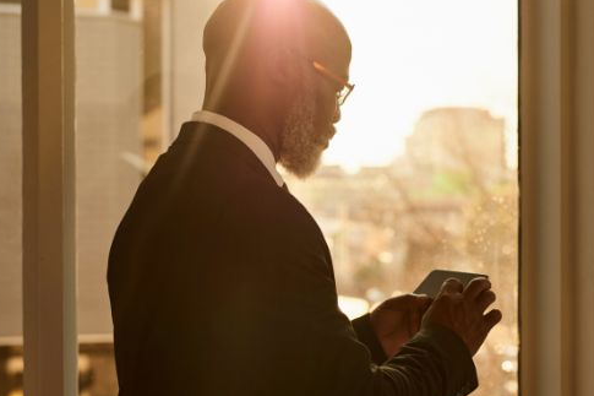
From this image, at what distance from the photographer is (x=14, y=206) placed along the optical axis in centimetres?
158

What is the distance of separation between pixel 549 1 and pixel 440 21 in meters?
0.23

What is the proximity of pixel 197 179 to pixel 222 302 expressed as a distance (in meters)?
0.16

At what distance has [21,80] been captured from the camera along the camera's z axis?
5.09 feet

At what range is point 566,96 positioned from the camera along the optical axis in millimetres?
1811

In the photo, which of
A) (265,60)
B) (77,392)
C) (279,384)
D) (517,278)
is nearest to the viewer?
(279,384)

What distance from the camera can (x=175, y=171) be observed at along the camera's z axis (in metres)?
1.09

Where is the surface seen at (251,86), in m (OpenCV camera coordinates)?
(-0.06, -0.15, 1.17)

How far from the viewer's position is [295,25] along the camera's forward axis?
120 cm

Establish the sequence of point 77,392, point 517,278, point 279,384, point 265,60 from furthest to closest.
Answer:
point 517,278
point 77,392
point 265,60
point 279,384

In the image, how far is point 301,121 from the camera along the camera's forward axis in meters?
1.21

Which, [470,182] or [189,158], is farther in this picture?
[470,182]

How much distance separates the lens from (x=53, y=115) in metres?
1.52

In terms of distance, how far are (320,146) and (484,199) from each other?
0.77 metres

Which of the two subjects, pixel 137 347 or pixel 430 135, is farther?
pixel 430 135

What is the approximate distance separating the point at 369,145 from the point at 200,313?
923 mm

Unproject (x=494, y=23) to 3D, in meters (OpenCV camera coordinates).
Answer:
(0.44, -0.39, 1.91)

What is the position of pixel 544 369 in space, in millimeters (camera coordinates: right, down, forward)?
(539, 373, 1845)

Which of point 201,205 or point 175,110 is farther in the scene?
point 175,110

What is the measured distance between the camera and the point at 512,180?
191 centimetres

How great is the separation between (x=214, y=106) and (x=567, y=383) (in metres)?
1.07

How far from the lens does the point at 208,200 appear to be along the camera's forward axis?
1.03m

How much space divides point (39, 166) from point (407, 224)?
80cm
